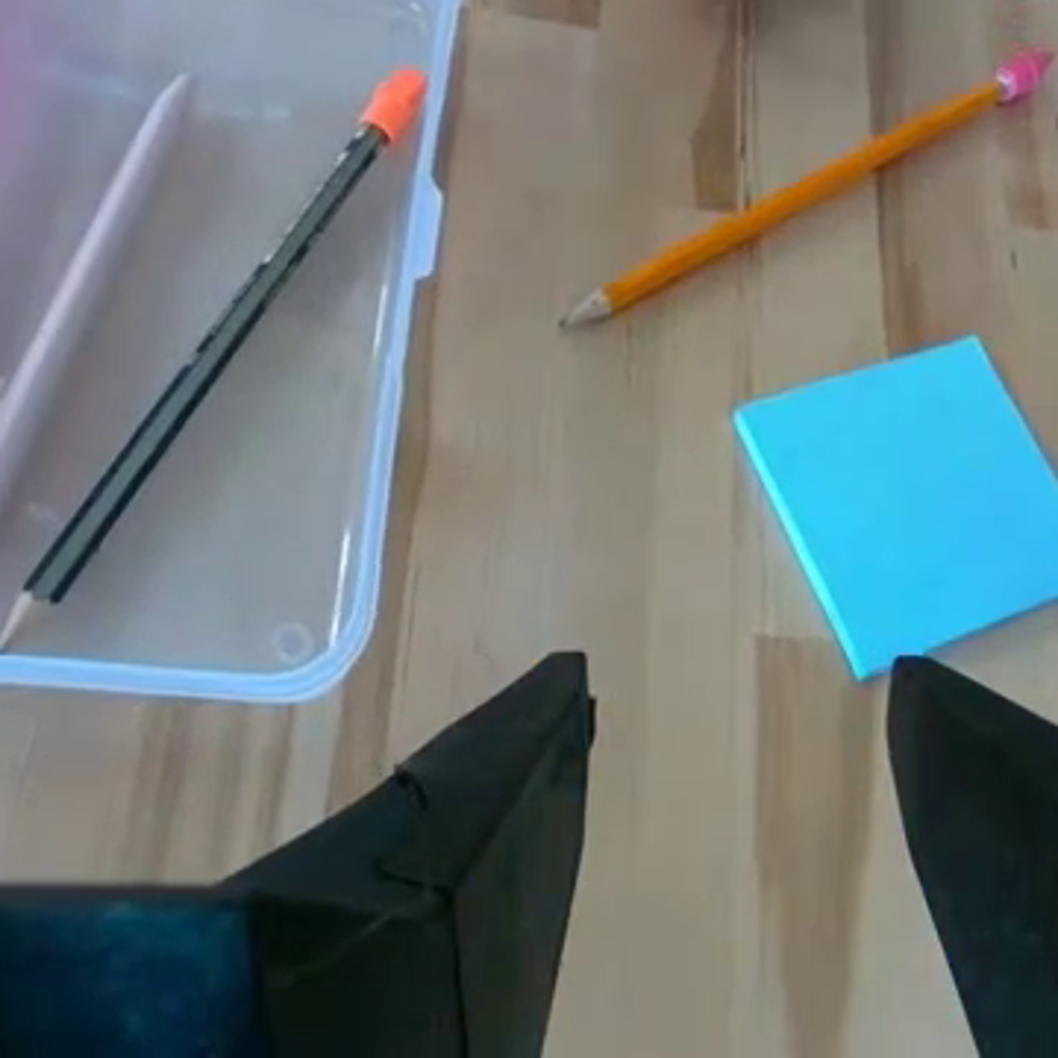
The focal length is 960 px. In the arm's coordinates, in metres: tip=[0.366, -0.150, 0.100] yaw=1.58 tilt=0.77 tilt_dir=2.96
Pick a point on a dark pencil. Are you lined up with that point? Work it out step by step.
Dark pencil: pixel (210, 339)
Going straight down, the gripper lands at: (629, 818)
Offset right in the image ≈ -0.103 m
Offset up in the image ≈ 0.104 m
Image right, in the arm's axes = (cos(yaw), sin(yaw)) = (cos(1.58), sin(1.58)) = (-0.009, 1.000)
Image up, in the arm's axes = (-sin(yaw), cos(yaw)) = (-1.000, -0.009)
Move = offset right × image right + offset up × image up = -0.103 × (-0.009, 1.000) + 0.104 × (-1.000, -0.009) = (-0.103, -0.104) m
Goal = tip + move = (0.366, -0.150) + (-0.103, -0.104) = (0.263, -0.254) m
Length of the move = √((-0.103)² + (-0.104)²) = 0.146 m
Lined up (within 0.02 m)? 0.146 ≥ 0.02, so no
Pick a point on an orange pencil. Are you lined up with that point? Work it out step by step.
Orange pencil: pixel (797, 192)
Going straight down, the gripper lands at: (629, 818)
Offset right in the image ≈ 0.044 m
Offset up in the image ≈ 0.174 m
Image right, in the arm's axes = (cos(yaw), sin(yaw)) = (cos(1.58), sin(1.58)) = (-0.009, 1.000)
Image up, in the arm's axes = (-sin(yaw), cos(yaw)) = (-1.000, -0.009)
Move = offset right × image right + offset up × image up = 0.044 × (-0.009, 1.000) + 0.174 × (-1.000, -0.009) = (-0.174, 0.042) m
Goal = tip + move = (0.366, -0.150) + (-0.174, 0.042) = (0.192, -0.108) m
Length of the move = √((-0.174)² + 0.042²) = 0.179 m
Lined up (within 0.02 m)? 0.179 ≥ 0.02, so no
